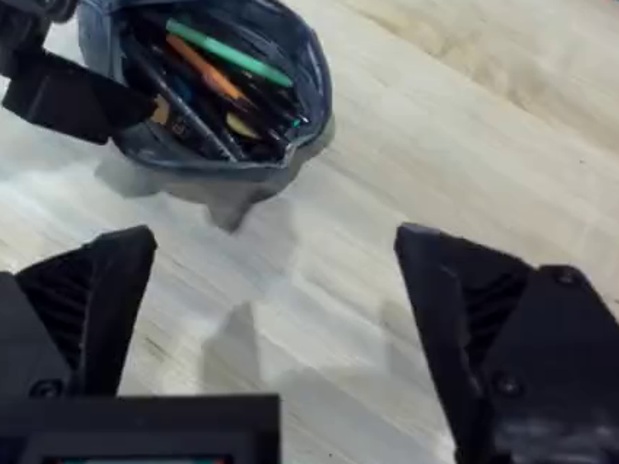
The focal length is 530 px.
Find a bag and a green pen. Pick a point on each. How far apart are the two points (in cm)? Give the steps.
Bag: at (300, 86), depth ≈ 41.2 cm
Green pen: at (229, 51), depth ≈ 42.6 cm
Difference in the image plane ≈ 6.4 cm
Depth difference = 42.6 − 41.2 = 1.4 cm
Straight-line distance = √(difference in the image plane² + depth difference²) = √(6.4² + 1.4²) = 6.6 cm
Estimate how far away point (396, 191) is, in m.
0.45
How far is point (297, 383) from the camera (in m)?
0.41
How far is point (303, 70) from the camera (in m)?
0.40
